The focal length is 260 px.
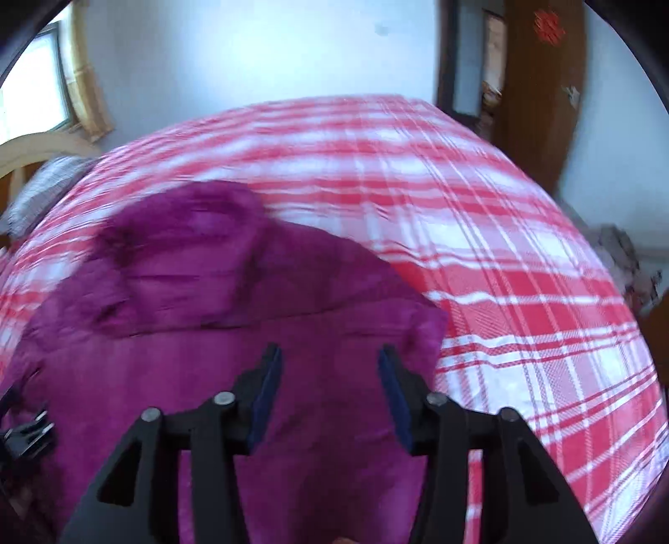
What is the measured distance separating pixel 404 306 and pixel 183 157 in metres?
0.628

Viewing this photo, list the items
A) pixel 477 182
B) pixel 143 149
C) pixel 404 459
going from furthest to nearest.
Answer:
pixel 143 149 > pixel 477 182 > pixel 404 459

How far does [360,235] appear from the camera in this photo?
0.261 m

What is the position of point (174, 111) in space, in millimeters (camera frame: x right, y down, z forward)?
(-1210, -1373, 1419)

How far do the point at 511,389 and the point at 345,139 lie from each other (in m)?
0.507

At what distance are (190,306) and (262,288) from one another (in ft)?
0.210

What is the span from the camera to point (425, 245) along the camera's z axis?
0.245 m

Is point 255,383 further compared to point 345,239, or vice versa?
point 345,239

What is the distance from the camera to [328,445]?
12.0cm

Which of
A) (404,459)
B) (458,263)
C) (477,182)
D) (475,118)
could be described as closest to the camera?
(404,459)

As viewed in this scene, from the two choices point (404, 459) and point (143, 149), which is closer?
point (404, 459)

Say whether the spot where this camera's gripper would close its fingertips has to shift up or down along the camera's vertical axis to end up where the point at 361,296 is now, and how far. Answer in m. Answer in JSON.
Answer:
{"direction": "up", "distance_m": 0.028}

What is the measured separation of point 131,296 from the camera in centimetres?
19.7

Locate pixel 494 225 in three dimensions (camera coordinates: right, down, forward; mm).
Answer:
(208, -73, 262)

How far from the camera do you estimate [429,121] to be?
1.840ft

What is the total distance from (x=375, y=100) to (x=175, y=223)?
892mm

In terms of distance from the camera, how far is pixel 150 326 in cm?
18.3

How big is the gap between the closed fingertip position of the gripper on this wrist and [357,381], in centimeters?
2.9

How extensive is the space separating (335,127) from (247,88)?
1489 millimetres

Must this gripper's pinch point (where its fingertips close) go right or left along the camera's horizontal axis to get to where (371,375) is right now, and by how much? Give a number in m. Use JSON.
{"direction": "right", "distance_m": 0.026}

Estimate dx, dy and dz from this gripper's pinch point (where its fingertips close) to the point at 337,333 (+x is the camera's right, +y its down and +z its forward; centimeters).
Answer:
(0.6, -0.5, 3.5)

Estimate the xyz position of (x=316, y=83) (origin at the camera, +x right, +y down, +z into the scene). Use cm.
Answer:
(-7.1, -144.9, 142.3)

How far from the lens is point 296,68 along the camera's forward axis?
52.12 inches

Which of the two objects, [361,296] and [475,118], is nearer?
[361,296]

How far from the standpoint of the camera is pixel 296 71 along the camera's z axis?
1346 millimetres

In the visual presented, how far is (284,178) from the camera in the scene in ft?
1.170

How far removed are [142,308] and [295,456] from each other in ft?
0.618
